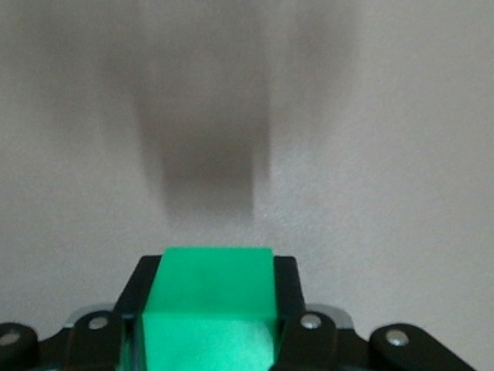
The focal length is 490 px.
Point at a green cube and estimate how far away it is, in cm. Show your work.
Pixel: (211, 323)
Edges: (142, 332), (275, 332)
Span in pixels = 275 - 142 = 133 px
Real span ≈ 3.2 cm
Depth = focal length * real span / span in pixels = 490 * 3.2 / 133 = 11.8 cm
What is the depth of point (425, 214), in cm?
20.3
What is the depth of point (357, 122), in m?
0.192
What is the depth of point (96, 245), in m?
0.203
